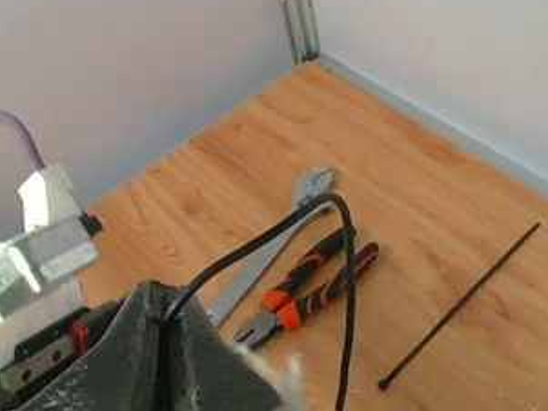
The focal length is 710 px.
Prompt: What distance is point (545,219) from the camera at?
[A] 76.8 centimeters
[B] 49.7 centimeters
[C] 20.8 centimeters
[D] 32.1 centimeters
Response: A

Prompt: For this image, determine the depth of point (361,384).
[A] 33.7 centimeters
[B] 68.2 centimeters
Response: B

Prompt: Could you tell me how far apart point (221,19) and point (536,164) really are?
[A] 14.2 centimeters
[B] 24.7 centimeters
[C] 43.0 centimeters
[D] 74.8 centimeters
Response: C

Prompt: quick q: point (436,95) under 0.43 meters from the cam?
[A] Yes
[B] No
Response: B

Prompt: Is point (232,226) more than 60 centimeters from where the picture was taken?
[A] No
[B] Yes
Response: B

